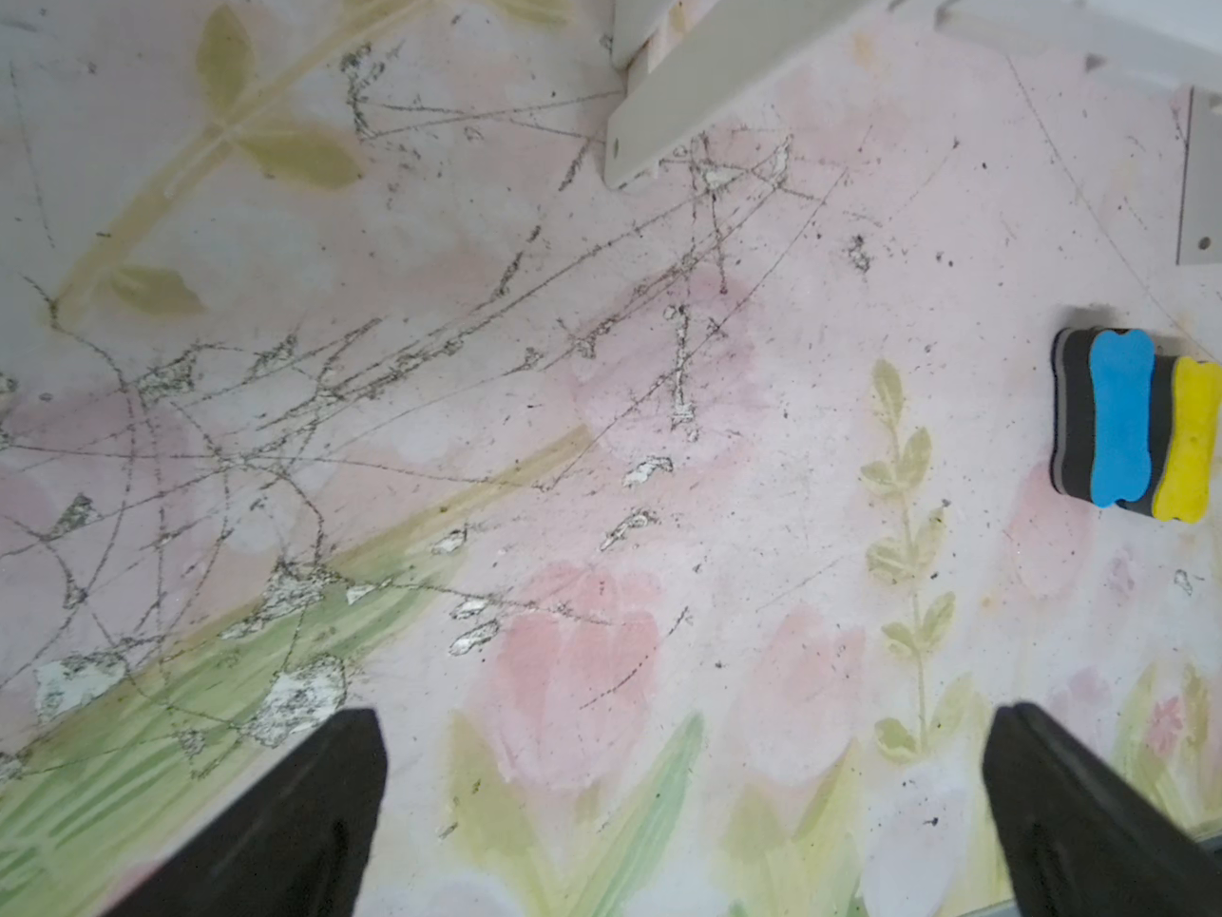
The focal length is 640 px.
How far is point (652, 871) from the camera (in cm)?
22.9
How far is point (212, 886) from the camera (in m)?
0.064
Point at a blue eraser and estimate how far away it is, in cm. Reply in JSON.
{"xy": [1118, 351], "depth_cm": 27.4}
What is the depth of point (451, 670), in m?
0.200
